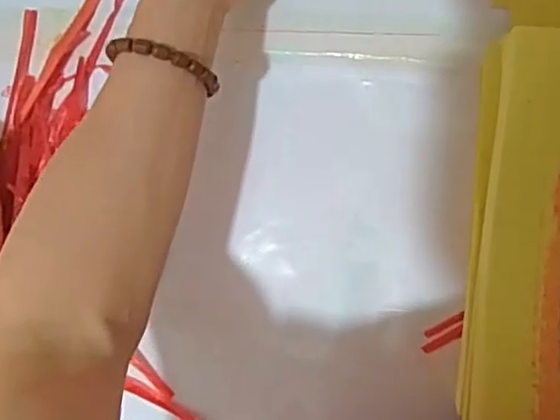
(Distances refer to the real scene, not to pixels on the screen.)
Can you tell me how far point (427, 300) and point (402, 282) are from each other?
2.0 centimetres

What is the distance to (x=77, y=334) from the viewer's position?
11.48 inches

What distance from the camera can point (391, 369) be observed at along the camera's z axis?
438mm

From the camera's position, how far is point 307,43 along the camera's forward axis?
0.455 meters

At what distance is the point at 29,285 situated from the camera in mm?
293

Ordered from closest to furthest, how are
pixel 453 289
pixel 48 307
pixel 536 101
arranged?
pixel 48 307 < pixel 536 101 < pixel 453 289

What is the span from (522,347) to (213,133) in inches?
9.75

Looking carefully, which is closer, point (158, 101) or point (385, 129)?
point (158, 101)

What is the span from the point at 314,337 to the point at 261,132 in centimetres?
14.5

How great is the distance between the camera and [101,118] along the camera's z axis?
31.9cm

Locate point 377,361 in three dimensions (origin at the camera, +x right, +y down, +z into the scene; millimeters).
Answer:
(67, 100, 441)

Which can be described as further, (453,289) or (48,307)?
(453,289)

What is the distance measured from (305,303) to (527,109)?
20.3 centimetres

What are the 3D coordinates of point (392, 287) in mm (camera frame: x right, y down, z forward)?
(78, 52, 443)

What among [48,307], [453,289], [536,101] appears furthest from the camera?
[453,289]

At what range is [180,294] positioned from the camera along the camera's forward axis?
0.460m

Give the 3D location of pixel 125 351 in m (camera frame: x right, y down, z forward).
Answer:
(-0.070, 0.065, 0.313)

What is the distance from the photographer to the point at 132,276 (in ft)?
1.035

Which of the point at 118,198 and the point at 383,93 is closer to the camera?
the point at 118,198

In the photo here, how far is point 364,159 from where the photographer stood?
45.0 centimetres

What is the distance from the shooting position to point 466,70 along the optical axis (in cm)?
42.7

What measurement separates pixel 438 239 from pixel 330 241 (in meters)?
0.074

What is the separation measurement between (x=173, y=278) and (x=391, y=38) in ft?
0.735
